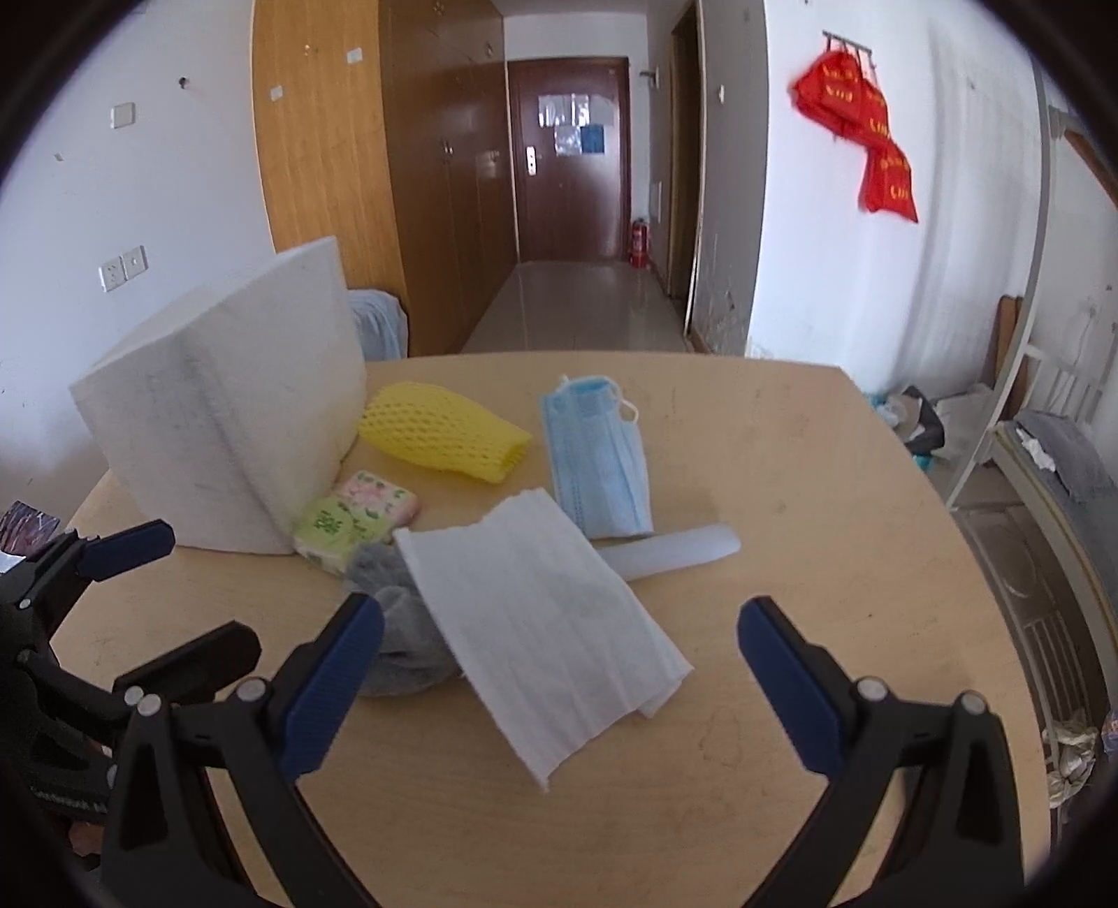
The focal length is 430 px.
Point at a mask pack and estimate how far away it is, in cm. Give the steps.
Location: (599, 471)
Opposite edges: (584, 377), (609, 537)
Apparent size = √((609 - 584)² + (537 - 377)²) = 162 px
True size ≈ 8.6 cm
Distance from the camera = focal length × true size / apparent size = 430 × 8.6 / 162 = 22.8 cm
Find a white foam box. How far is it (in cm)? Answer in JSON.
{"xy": [227, 408], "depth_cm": 16.6}
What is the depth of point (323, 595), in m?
0.210
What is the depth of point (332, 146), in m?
1.023
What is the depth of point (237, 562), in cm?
22.7
